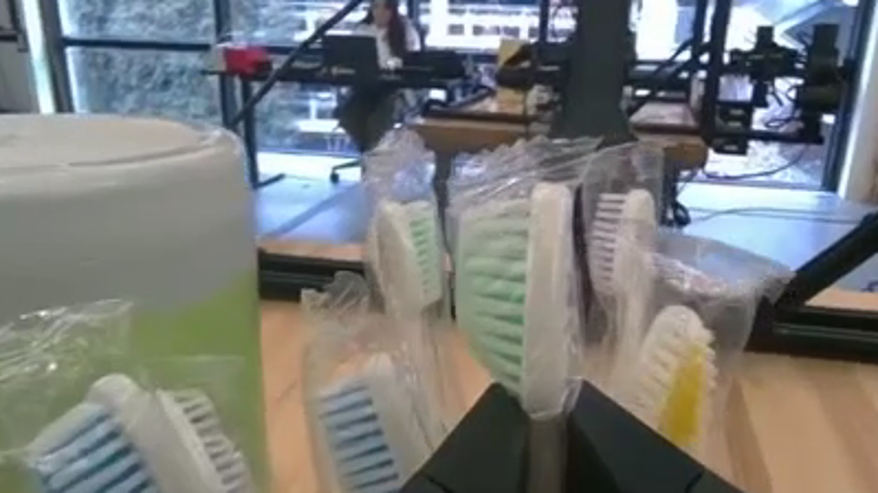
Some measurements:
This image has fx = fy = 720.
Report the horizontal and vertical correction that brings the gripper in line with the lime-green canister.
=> 8.6 centimeters left, then 2.4 centimeters up.
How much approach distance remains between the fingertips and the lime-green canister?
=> 2.9 centimeters.
